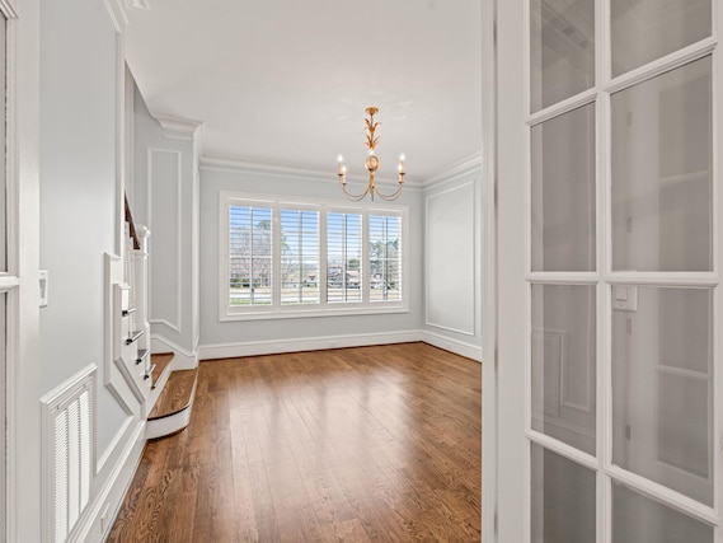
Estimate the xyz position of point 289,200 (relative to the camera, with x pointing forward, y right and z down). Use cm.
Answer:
(530, -111, -109)

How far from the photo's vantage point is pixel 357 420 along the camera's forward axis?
2.98m

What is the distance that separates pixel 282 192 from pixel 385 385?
10.5 ft

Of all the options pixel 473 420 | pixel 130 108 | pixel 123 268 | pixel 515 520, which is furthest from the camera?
pixel 130 108

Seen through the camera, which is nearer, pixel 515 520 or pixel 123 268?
pixel 515 520

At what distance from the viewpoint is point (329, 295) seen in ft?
18.4

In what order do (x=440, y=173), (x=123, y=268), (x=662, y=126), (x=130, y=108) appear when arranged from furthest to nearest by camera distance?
(x=440, y=173) → (x=130, y=108) → (x=123, y=268) → (x=662, y=126)

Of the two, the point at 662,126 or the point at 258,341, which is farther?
the point at 258,341

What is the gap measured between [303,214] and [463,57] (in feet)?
11.1

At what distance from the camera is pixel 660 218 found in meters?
0.80

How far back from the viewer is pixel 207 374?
165 inches

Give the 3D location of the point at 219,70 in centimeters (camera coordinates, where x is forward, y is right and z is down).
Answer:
(278, -114, -161)

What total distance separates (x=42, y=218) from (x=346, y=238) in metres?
4.64

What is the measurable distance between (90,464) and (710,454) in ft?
6.96

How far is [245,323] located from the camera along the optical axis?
504 cm

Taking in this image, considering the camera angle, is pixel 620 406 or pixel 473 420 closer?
pixel 620 406

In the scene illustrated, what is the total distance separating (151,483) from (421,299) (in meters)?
4.78

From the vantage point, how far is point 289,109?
345 cm

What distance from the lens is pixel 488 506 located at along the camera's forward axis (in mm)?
1207

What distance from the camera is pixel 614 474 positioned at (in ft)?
2.80

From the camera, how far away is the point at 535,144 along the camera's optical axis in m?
1.07

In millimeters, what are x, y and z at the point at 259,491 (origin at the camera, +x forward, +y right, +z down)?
(1996, -585, 1264)

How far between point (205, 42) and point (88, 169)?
1452 millimetres
